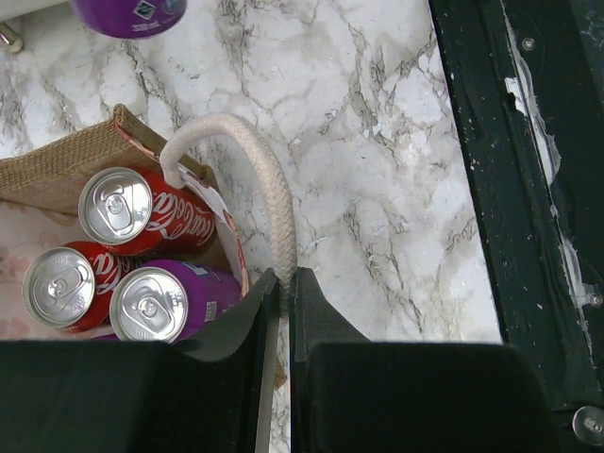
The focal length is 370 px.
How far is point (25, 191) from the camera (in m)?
0.255
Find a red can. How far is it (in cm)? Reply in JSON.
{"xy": [70, 283], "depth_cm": 24.6}
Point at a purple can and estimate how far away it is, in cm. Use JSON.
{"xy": [128, 19], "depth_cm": 19.8}
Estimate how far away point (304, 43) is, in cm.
37.6
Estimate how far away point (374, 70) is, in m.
0.364
